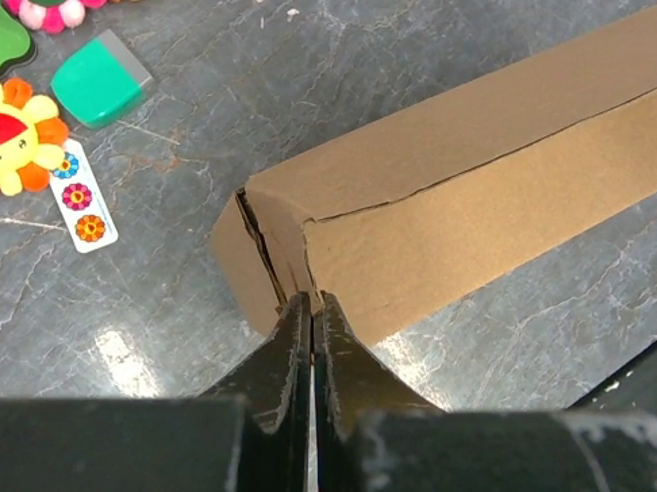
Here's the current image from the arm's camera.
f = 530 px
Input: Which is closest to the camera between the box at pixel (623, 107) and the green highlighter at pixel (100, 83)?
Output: the box
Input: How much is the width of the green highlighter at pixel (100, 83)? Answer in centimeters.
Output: 5.2 centimeters
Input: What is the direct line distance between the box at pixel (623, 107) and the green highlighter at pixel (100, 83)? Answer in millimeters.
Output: 280 millimeters
